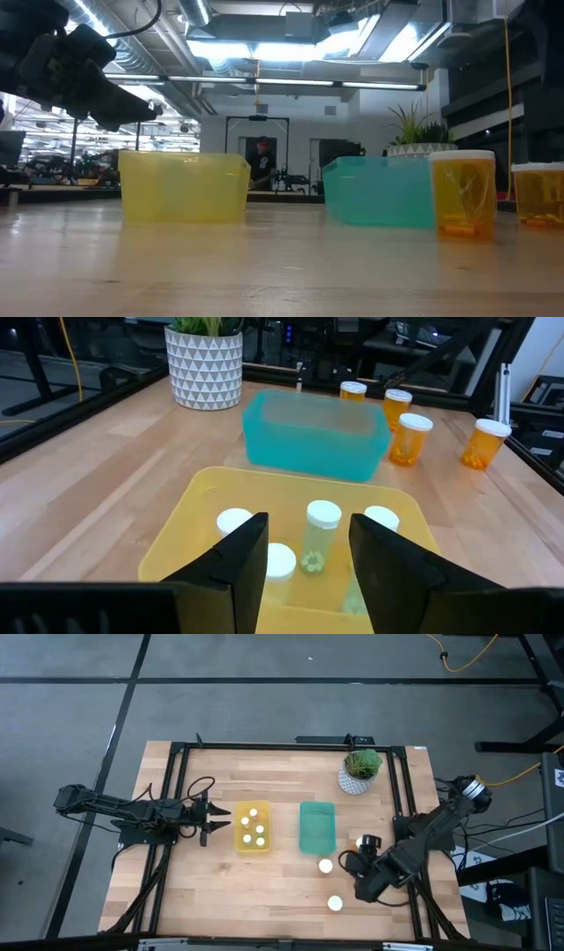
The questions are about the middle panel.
Operator: What distance separates the green plant at pixel 207,368 from pixel 96,441? Give it in millimeters. Answer in JSON.
Robot: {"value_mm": 207}
Operator: Tell me how far into the scene the green plant at pixel 207,368 sits, measured from the camera. Give it in millimeters. Answer in JSON.
Robot: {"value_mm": 488}
Operator: Is the green bin at pixel 317,434 farther from the camera than pixel 52,327, or is it the other way around? Answer in JSON.
Robot: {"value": "pixel 52,327"}
Operator: what is distance of pixel 351,485 to the camera
Give it in millimeters. Answer in JSON.
Robot: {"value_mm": 254}
Operator: Is pixel 53,408 located more distant from the camera compared to pixel 73,473? Answer in JSON.
Robot: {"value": true}
Operator: What's the depth to pixel 96,441? Give it in millimeters. Answer in JSON.
Robot: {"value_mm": 408}
